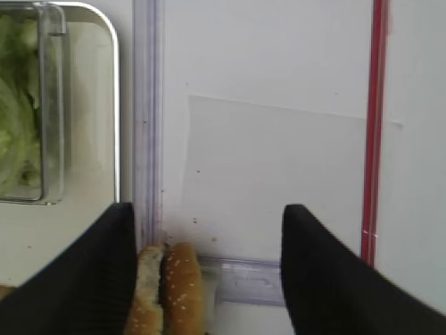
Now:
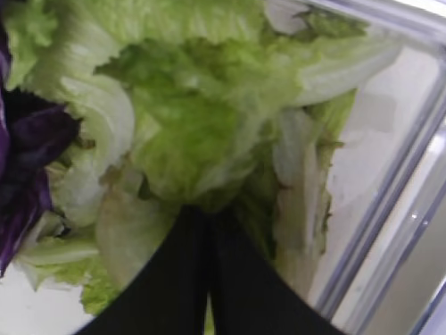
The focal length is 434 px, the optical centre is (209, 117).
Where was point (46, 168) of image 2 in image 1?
out of view
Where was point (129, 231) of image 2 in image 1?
out of view
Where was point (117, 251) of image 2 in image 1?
out of view
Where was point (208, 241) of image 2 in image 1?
on the gripper
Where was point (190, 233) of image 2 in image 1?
on the gripper
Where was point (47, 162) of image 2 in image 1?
out of view
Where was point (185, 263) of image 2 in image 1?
on the gripper
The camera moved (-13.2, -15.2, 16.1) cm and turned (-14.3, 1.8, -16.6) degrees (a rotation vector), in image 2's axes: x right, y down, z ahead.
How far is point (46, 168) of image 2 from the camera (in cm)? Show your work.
In image 1: out of view, so can't triangulate
Depth by eye ≈ 14.2 cm
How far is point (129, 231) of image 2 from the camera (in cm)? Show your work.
In image 1: out of view, so can't triangulate
Depth by eye ≈ 12.1 cm
